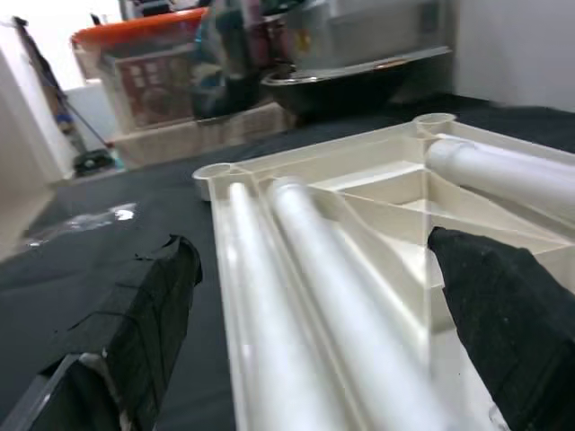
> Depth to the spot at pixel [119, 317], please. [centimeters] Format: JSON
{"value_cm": 6.5}
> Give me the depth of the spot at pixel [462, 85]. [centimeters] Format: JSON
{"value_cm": 75.0}
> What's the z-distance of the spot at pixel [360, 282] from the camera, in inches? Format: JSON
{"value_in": 8.6}
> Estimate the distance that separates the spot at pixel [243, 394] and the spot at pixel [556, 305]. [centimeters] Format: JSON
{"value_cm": 14.6}
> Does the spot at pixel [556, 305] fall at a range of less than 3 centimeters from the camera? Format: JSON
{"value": false}
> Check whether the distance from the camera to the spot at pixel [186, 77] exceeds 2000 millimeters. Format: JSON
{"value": false}
